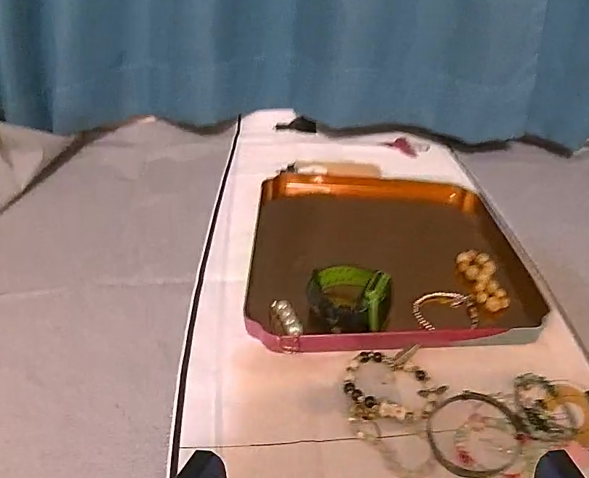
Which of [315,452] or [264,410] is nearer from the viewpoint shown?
[315,452]

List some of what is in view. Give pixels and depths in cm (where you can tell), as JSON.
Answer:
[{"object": "gold bead bracelet", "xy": [481, 280]}, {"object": "chain bracelet", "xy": [441, 306]}, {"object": "dark bangle", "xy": [474, 433]}, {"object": "copper tray", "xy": [383, 340], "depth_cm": 31.0}, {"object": "green band", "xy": [350, 295]}]

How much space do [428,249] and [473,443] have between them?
0.22 meters

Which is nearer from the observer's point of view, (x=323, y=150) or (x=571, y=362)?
(x=571, y=362)

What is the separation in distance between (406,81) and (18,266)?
553mm

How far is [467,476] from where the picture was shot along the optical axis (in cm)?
22.6

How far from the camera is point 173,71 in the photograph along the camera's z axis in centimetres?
63.3

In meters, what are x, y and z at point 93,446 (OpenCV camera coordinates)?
(-0.139, 0.126, 0.251)

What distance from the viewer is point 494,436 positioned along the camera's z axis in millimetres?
247

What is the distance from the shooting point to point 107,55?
2.016 ft

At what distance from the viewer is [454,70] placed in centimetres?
58.3

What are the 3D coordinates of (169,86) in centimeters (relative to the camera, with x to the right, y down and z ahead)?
(-19.7, -24.1, 65.0)

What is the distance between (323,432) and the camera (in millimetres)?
259

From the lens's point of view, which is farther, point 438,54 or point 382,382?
point 438,54

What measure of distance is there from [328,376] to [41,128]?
0.62 metres

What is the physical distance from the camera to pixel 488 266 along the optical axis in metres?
0.38

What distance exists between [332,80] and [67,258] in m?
0.41

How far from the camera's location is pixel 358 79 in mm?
604
